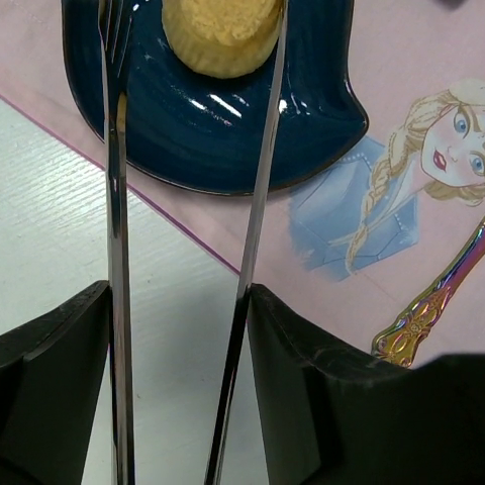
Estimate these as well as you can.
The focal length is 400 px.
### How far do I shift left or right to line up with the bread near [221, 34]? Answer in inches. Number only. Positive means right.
+0.7

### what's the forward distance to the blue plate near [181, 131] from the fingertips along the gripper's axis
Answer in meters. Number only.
0.093

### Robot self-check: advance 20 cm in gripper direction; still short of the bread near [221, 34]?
no

